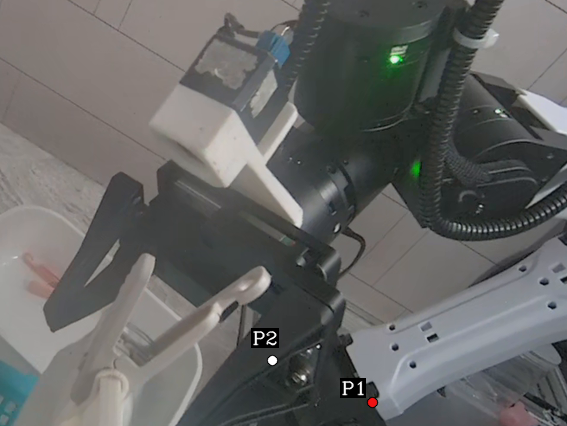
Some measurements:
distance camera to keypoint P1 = 21.8 inches.
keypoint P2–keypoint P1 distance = 12.4 inches.
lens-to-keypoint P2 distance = 10.3 inches.
